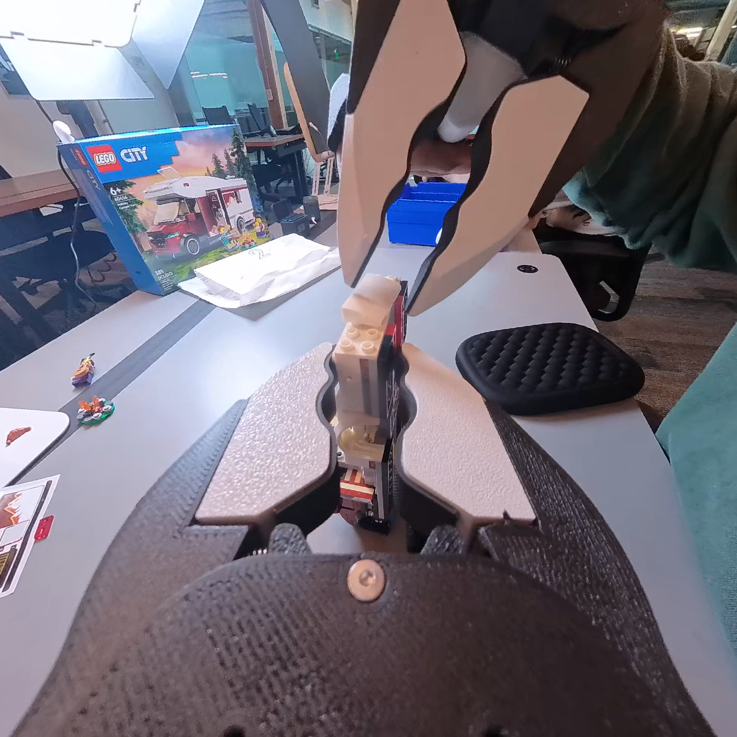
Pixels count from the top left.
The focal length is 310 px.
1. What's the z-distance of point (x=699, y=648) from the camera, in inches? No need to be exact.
7
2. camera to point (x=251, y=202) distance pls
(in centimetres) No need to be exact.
62
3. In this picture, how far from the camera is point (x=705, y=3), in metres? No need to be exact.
4.17
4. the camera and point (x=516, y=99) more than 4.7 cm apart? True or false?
true
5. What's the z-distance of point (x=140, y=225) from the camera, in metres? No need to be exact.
0.49
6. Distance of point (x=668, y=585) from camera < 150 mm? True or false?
false
